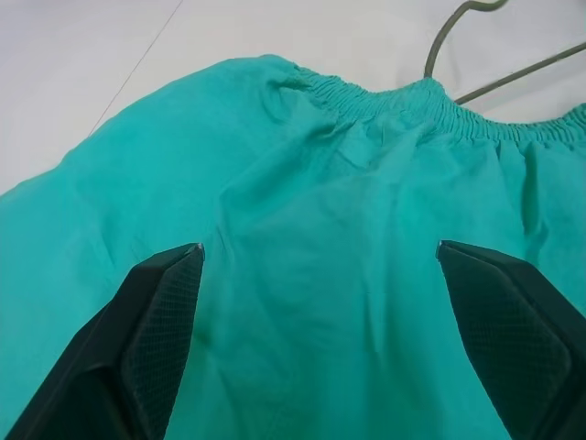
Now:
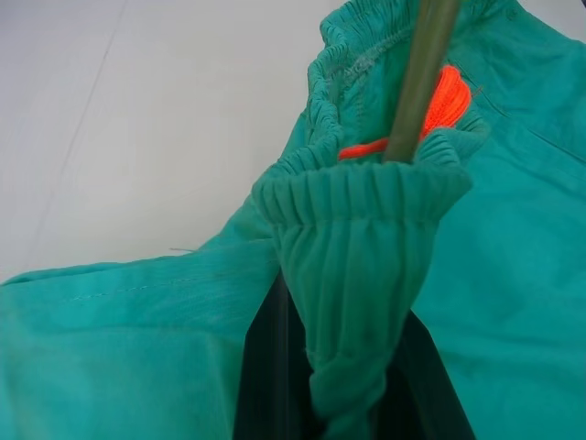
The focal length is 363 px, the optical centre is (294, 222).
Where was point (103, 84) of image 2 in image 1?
[143, 70]
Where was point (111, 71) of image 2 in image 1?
[154, 58]
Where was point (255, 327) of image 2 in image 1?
on the gripper
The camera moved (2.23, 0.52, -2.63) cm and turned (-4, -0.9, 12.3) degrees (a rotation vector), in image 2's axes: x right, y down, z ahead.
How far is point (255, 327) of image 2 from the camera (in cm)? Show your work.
In image 1: it moves with the camera, so can't triangulate
Depth ≈ 6.5 cm
